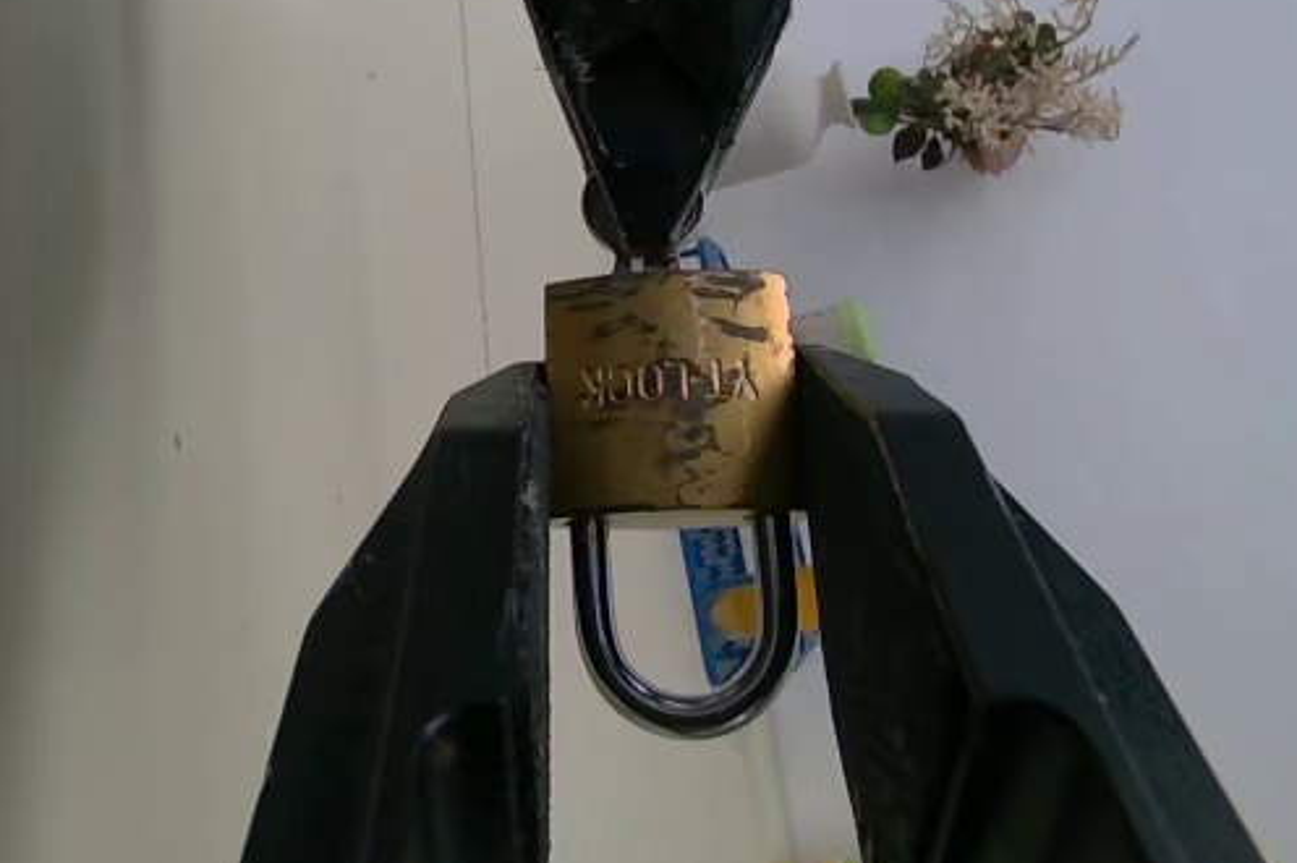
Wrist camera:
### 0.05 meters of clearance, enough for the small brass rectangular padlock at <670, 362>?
yes

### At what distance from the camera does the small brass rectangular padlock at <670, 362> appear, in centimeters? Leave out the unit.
9.6

